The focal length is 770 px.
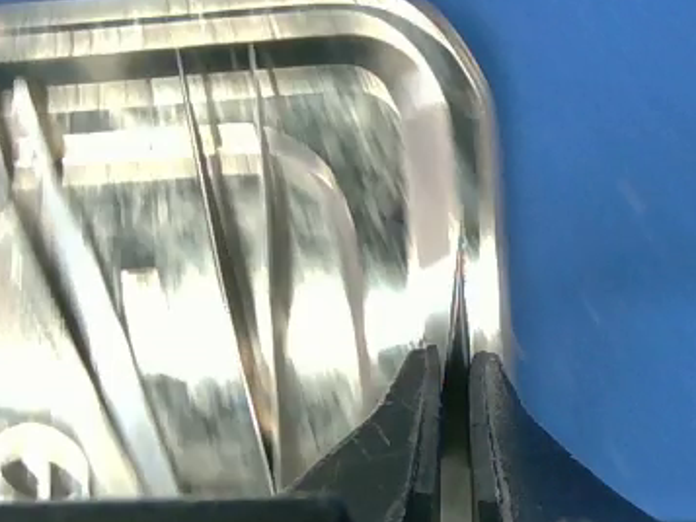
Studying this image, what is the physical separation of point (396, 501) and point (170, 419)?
0.143 meters

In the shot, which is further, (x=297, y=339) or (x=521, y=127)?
(x=297, y=339)

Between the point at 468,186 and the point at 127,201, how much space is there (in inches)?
3.26

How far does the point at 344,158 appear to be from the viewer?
0.181m

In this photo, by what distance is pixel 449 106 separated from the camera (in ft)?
0.552

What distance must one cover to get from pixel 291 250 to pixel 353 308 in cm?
2.1

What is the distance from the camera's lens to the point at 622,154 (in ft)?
0.557

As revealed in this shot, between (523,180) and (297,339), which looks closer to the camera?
(523,180)

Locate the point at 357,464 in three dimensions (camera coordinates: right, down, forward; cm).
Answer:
(0.1, 2.4, 9.0)

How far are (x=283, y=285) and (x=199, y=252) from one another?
0.86 inches

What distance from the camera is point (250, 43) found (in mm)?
175

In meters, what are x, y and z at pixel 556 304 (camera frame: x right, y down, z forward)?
(0.051, 0.011, 0.183)

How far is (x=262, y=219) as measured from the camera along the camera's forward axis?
18.9 centimetres

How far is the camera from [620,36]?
0.533 ft

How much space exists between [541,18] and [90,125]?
0.106m

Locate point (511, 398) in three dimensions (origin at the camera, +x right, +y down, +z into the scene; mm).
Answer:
(25, 21, 113)

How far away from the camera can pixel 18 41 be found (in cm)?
18.6

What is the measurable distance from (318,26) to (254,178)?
0.039 meters

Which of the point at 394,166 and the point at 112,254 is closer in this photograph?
the point at 394,166

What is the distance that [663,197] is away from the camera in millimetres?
171

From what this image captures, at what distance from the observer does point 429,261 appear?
0.183 meters
